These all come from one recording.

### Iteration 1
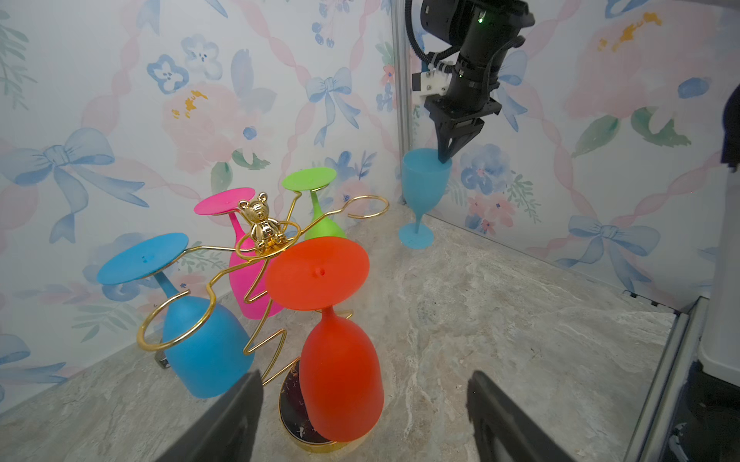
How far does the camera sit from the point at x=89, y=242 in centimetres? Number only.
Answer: 50.3

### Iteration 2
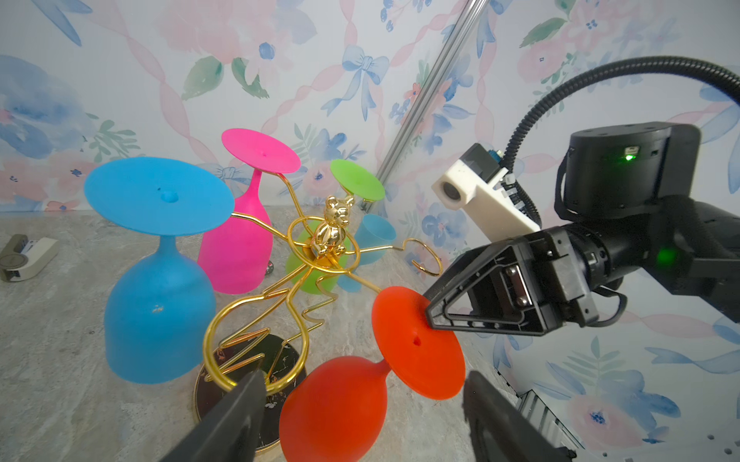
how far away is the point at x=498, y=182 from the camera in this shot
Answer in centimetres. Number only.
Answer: 22.1
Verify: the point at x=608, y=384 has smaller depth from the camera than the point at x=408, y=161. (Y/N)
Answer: Y
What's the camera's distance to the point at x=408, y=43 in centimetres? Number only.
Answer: 65.6

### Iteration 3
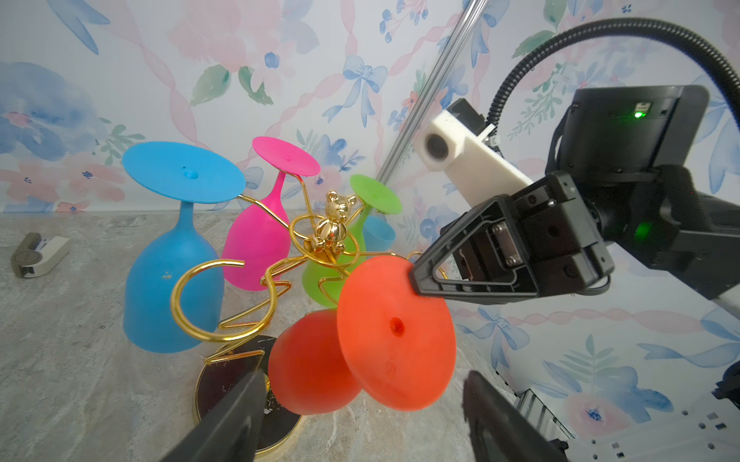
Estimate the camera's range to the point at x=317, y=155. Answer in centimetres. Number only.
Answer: 72.5

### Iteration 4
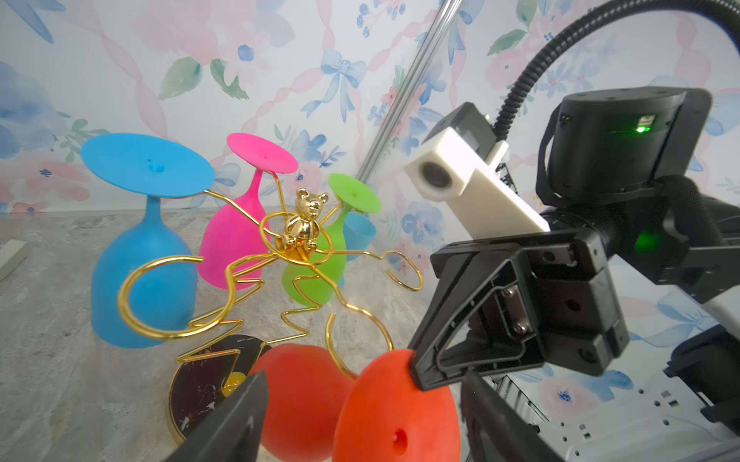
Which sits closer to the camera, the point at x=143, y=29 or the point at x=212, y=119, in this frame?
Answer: point at x=143, y=29
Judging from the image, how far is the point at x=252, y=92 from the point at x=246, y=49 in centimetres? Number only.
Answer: 7.5
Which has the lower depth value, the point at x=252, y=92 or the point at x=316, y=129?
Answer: point at x=252, y=92
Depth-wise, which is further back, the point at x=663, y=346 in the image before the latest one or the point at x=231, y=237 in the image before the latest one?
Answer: point at x=663, y=346 in the image before the latest one
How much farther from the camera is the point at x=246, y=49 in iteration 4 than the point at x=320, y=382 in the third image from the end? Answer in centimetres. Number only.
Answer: 27.6
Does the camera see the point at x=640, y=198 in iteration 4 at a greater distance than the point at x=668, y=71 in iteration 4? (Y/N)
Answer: N
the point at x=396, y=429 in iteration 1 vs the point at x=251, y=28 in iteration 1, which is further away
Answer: point at x=251, y=28 in iteration 1
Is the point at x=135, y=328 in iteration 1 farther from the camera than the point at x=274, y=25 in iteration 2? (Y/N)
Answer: Y
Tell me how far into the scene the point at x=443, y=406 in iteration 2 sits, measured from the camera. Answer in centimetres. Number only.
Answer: 51.8
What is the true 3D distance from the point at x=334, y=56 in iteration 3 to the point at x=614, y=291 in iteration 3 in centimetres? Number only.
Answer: 77.9
